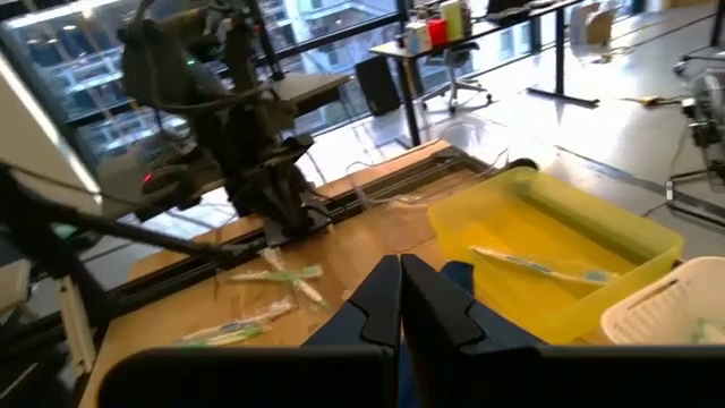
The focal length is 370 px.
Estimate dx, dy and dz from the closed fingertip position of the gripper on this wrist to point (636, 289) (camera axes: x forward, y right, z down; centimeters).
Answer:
(27.3, 26.9, 7.2)

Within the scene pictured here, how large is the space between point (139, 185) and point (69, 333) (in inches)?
20.75

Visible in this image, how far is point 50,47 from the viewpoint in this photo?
280.8cm

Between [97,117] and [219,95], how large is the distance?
3490 millimetres

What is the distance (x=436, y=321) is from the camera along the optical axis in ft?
0.221

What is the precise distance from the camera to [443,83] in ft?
12.339

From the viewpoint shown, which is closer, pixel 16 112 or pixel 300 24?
pixel 16 112

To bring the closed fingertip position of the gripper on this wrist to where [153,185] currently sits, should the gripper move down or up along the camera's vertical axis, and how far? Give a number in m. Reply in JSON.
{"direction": "up", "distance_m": 0.066}

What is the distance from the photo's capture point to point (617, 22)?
426.0 centimetres

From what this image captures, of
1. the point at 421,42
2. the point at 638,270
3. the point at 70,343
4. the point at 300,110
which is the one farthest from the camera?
the point at 421,42

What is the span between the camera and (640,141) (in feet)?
7.378

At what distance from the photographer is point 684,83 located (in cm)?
268.9

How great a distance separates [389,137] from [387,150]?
0.279 metres

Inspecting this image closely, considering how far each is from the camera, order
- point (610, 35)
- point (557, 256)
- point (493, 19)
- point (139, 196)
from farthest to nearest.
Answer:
point (610, 35)
point (493, 19)
point (139, 196)
point (557, 256)

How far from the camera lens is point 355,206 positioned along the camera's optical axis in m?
0.726

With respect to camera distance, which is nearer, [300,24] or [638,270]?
[638,270]

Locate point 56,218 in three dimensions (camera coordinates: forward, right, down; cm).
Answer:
(54.1, -46.8, 2.2)

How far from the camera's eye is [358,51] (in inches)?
141.96

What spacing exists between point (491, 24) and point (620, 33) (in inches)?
105.15

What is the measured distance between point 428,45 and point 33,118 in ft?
9.555

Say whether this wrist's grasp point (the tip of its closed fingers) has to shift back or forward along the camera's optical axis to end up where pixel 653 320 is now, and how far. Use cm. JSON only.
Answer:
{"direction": "forward", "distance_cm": 22.9}

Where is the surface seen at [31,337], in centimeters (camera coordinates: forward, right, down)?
(62.0, -57.8, 22.7)

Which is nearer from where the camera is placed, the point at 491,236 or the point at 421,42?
the point at 491,236

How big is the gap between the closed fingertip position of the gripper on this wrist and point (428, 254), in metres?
0.471

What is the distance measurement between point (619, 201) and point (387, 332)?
2.163m

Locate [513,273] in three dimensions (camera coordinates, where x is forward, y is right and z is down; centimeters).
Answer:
(49.0, 19.2, 9.3)

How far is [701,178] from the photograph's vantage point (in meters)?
1.796
